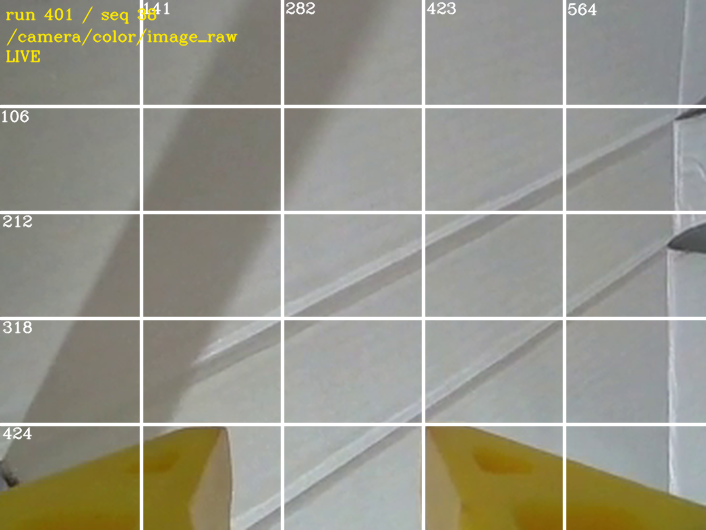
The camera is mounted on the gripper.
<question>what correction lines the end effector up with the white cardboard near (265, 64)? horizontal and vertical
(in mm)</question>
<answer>Left 10 millimetres, then up 33 millimetres.</answer>
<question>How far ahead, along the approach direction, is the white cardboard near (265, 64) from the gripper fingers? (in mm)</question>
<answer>60 millimetres.</answer>
